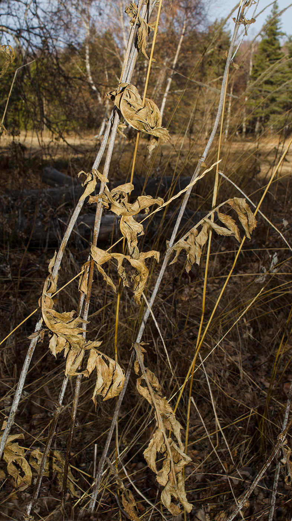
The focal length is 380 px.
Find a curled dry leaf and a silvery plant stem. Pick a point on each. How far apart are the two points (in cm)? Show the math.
Curled dry leaf: at (163, 440), depth ≈ 53.4 cm
Silvery plant stem: at (160, 274), depth ≈ 58.1 cm
Difference across the image ≈ 22.9 cm
Depth difference = 58.1 - 53.4 = 4.7 cm
Total distance = √(difference across the image² + depth difference²) = √(22.9² + 4.7²) = 23.4 cm
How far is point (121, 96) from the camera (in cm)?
46.4
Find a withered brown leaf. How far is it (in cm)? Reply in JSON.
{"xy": [104, 375], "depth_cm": 49.4}
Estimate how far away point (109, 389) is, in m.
0.503
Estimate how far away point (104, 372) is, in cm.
49.4
